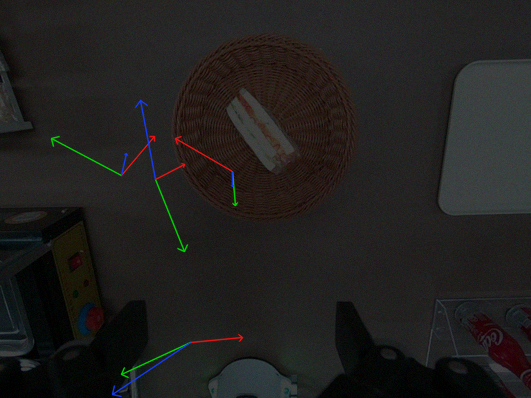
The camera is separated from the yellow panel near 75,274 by 571 mm.
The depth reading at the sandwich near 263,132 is 463 mm.
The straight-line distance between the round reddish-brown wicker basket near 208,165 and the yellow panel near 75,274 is 307 mm.
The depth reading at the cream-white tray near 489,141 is 561 mm.
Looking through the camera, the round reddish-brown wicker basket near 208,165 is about 565 mm away.
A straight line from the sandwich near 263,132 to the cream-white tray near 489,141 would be 409 mm long.
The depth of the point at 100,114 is 555 mm.
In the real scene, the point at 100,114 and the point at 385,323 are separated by 693 mm, point to point.
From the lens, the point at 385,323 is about 686 mm away.
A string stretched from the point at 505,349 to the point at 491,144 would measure 355 mm.
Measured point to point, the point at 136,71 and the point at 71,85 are 115 mm apart.
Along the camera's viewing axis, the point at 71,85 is 540 mm out.
